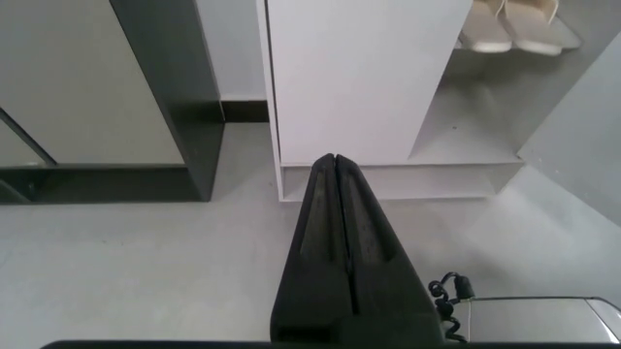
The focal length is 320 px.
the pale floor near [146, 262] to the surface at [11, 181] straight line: 27.6 cm
